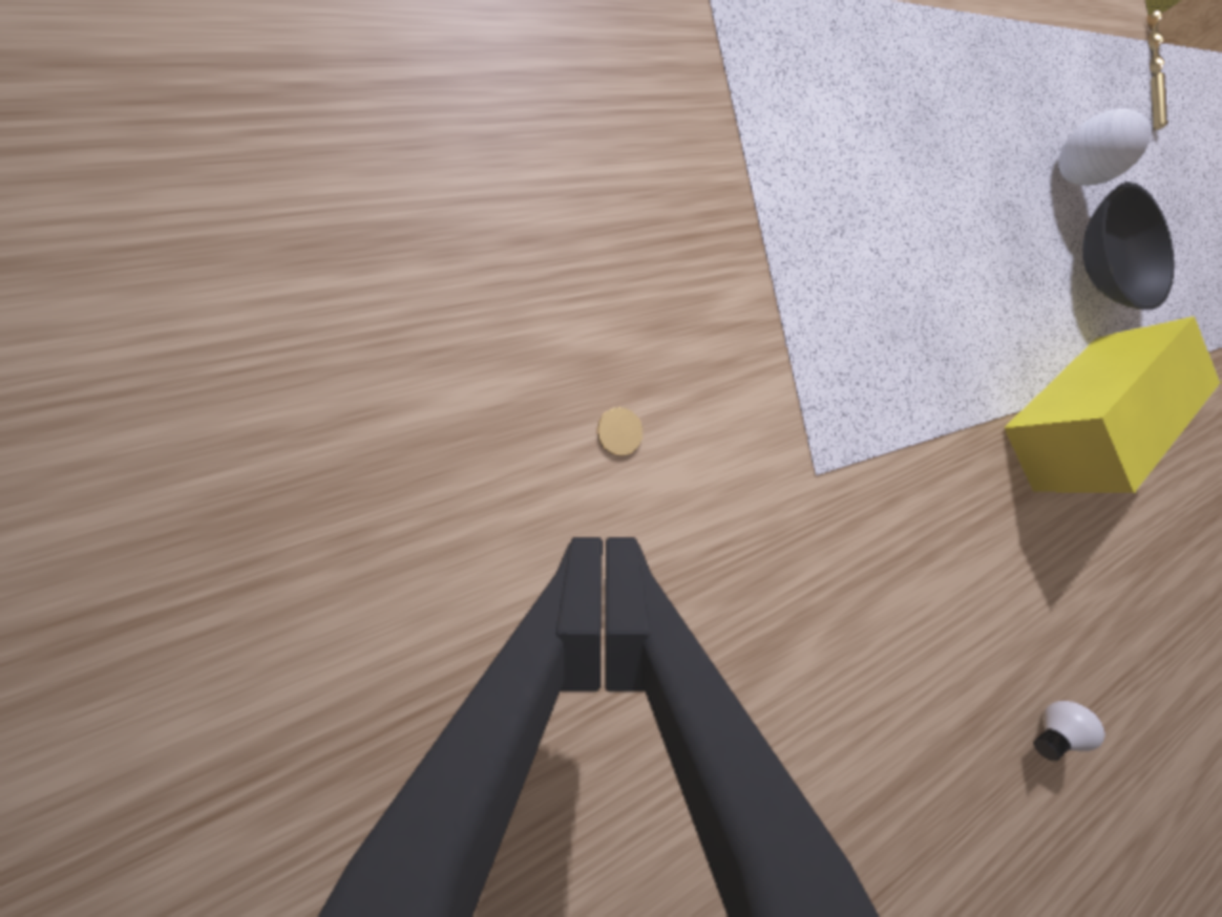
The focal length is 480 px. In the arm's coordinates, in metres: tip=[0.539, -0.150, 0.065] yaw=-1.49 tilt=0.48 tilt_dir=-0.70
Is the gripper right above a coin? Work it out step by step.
Coin: pixel (619, 430)
Going straight down, the gripper lands at: (559, 540)
Error right in the picture: about 0.024 m
Error up in the picture: about 0.043 m
Picture right, in the arm's axes = (cos(yaw), sin(yaw)) = (cos(-1.49), sin(-1.49)) = (0.081, -0.997)
Picture up, in the arm's axes = (-sin(yaw), cos(yaw)) = (0.997, 0.081)
Move = error right * picture right + error up * picture up = 0.024 * (0.081, -0.997) + 0.043 * (0.997, 0.081) = (0.045, -0.020) m
Goal = tip + move = (0.539, -0.150) + (0.045, -0.020) = (0.584, -0.170) m
Length of the move = sqrt(0.045^2 + (-0.020)^2) = 0.049 m
Lined up (within 0.02 m)? 0.049 >= 0.02, so no
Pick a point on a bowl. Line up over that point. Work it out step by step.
Bowl: pixel (1129, 249)
Going straight down, the gripper lands at: (559, 540)
Error right in the picture: about 0.395 m
Error up in the picture: about 0.187 m
Picture right, in the arm's axes = (cos(yaw), sin(yaw)) = (cos(-1.49), sin(-1.49)) = (0.081, -0.997)
Picture up, in the arm's axes = (-sin(yaw), cos(yaw)) = (0.997, 0.081)
Move = error right * picture right + error up * picture up = 0.395 * (0.081, -0.997) + 0.187 * (0.997, 0.081) = (0.218, -0.379) m
Goal = tip + move = (0.539, -0.150) + (0.218, -0.379) = (0.757, -0.529) m
Length of the move = sqrt(0.218^2 + (-0.379)^2) = 0.437 m
Lined up before the move (within 0.02 m)? 0.437 >= 0.02, so no
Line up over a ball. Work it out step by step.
Ball: pixel (1104, 148)
Going straight down, the gripper lands at: (559, 540)
Error right in the picture: about 0.319 m
Error up in the picture: about 0.223 m
Picture right, in the arm's axes = (cos(yaw), sin(yaw)) = (cos(-1.49), sin(-1.49)) = (0.081, -0.997)
Picture up, in the arm's axes = (-sin(yaw), cos(yaw)) = (0.997, 0.081)
Move = error right * picture right + error up * picture up = 0.319 * (0.081, -0.997) + 0.223 * (0.997, 0.081) = (0.248, -0.300) m
Goal = tip + move = (0.539, -0.150) + (0.248, -0.300) = (0.787, -0.450) m
Length of the move = sqrt(0.248^2 + (-0.300)^2) = 0.389 m
Lined up before the move (within 0.02 m)? 0.389 >= 0.02, so no
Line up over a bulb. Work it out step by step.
Bulb: pixel (1068, 730)
Going straight down, the gripper lands at: (559, 540)
Error right in the picture: about 0.281 m
Error up in the picture: about -0.108 m
Picture right, in the arm's axes = (cos(yaw), sin(yaw)) = (cos(-1.49), sin(-1.49)) = (0.081, -0.997)
Picture up, in the arm's axes = (-sin(yaw), cos(yaw)) = (0.997, 0.081)
Move = error right * picture right + error up * picture up = 0.281 * (0.081, -0.997) + (-0.108) * (0.997, 0.081) = (-0.085, -0.289) m
Goal = tip + move = (0.539, -0.150) + (-0.085, -0.289) = (0.454, -0.439) m
Length of the move = sqrt((-0.085)^2 + (-0.289)^2) = 0.301 m
Lined up before the move (within 0.02 m)? 0.301 >= 0.02, so no
